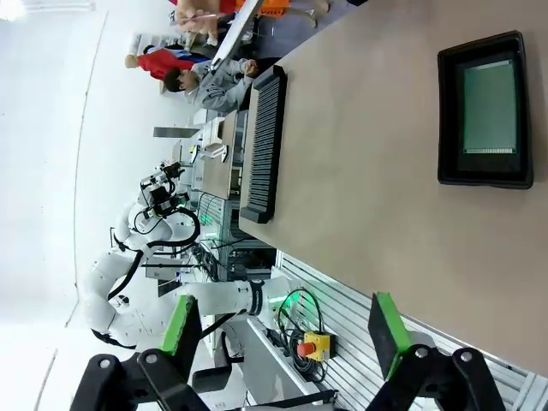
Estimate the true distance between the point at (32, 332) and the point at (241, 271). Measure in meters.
approx. 3.72 meters

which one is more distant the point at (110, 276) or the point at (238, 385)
the point at (238, 385)

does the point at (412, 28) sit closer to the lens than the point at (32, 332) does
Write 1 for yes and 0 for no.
1

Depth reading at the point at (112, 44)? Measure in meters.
approx. 4.21 meters

